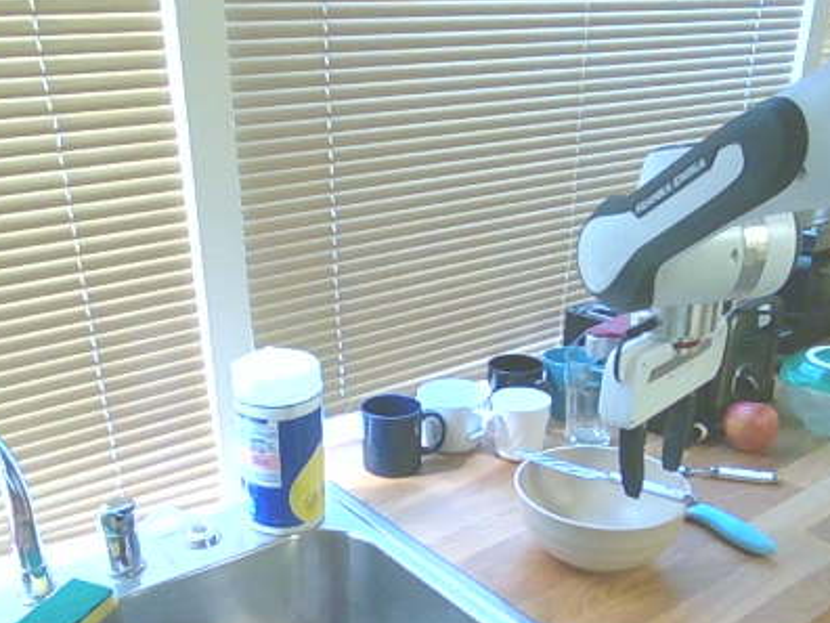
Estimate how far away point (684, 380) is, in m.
0.855
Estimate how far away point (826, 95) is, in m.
0.498
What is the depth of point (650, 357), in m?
0.791
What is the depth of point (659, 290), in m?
0.684
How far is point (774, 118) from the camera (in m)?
0.517
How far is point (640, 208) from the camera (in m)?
0.640
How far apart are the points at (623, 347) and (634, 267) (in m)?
0.139
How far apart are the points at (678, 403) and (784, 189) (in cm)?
40.5
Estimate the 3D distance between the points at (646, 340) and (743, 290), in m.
0.121
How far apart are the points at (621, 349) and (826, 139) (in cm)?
30.0
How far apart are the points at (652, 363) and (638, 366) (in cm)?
2.8
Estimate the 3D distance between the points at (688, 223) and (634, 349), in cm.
21.4
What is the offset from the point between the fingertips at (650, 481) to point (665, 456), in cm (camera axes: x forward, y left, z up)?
2.3, -2.6, 2.6
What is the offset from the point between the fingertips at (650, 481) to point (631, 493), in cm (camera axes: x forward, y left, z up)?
-3.2, 3.3, -1.1
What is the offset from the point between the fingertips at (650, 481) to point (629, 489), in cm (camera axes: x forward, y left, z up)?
-3.3, 3.5, -0.6
